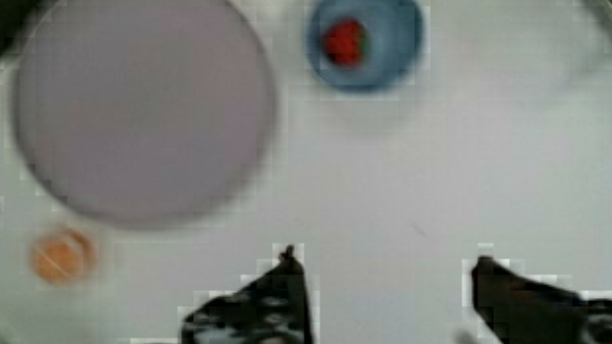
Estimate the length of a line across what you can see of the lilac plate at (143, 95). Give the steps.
True span ~ 23.8 cm
Edges: (12, 97), (275, 97)
Apparent span = 275 - 12 = 263 px
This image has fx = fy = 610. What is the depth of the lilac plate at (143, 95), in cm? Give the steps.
Distance = focal length * true span / apparent span = 610 * 23.8 / 263 = 55.2 cm
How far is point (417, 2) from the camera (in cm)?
56.1
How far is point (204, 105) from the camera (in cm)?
55.3
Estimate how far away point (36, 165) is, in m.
0.552
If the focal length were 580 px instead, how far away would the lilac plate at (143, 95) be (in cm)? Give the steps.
Distance = focal length * true span / apparent span = 580 * 23.8 / 263 = 52.5 cm
